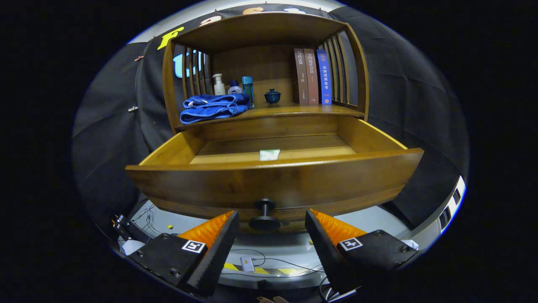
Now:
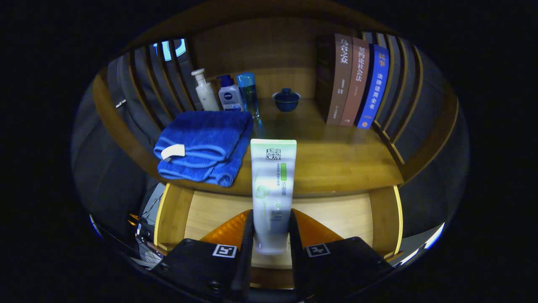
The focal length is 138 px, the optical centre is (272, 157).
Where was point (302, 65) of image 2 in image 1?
[281, 76]
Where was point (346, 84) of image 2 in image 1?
[305, 76]
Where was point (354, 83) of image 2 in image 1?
[310, 74]
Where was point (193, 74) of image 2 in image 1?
[214, 76]
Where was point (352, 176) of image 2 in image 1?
[318, 110]
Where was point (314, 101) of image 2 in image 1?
[292, 100]
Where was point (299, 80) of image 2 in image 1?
[280, 86]
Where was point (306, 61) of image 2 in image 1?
[283, 74]
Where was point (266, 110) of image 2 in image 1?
[259, 104]
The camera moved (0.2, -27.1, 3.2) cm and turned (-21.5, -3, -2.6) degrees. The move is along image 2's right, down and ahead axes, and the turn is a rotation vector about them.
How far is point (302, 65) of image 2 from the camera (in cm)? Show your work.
Match in image 1: (281, 76)
Lens distortion: too large to triangulate
Estimated depth ≈ 30.1 cm
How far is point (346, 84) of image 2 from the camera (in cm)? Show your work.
Match in image 1: (305, 76)
Lens distortion: too large to triangulate
Estimated depth ≈ 20.7 cm
